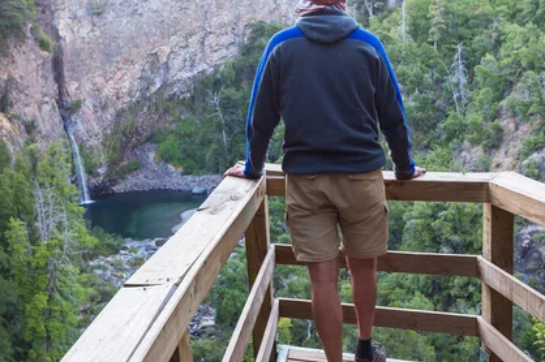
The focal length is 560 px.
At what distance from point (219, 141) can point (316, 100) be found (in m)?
40.0

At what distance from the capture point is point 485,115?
25.3 meters

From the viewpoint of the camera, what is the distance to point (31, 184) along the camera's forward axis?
25879mm

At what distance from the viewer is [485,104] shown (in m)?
25.5

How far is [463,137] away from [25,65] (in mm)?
25294

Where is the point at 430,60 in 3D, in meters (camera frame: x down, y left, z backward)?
(-6.93, -9.09, -31.46)

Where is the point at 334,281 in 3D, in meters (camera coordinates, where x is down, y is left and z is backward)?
(0.36, -0.22, -2.01)

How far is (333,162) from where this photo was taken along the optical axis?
184 cm

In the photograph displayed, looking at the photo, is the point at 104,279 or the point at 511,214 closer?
the point at 511,214

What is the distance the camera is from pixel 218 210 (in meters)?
1.83

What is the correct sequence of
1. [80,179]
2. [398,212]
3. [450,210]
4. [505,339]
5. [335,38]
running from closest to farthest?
[335,38], [505,339], [450,210], [398,212], [80,179]

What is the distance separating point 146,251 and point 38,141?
11.3m

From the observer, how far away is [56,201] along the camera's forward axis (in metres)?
24.4

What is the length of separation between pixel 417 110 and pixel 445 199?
2786 cm

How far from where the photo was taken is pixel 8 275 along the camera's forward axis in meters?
21.6

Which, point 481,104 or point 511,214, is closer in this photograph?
point 511,214

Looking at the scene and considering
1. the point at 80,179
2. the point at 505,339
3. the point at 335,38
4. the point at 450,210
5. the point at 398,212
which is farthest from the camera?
the point at 80,179

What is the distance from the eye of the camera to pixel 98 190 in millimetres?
39830

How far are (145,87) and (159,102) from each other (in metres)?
1.49

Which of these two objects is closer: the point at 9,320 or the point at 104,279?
the point at 9,320

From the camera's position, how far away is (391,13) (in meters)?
37.7

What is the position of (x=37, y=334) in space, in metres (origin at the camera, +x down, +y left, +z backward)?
(5.31, 8.13, -20.40)

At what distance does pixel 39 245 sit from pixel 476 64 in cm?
2367
